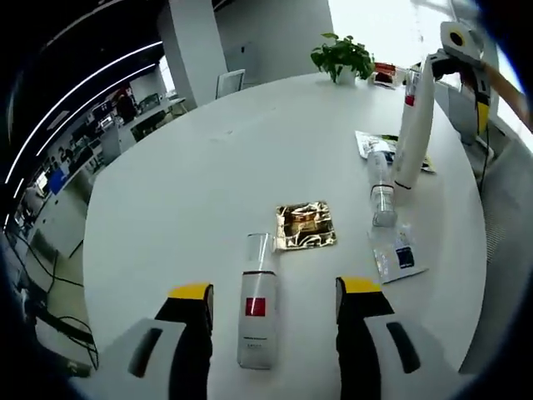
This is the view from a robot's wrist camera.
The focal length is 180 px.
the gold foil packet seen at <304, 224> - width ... 62mm
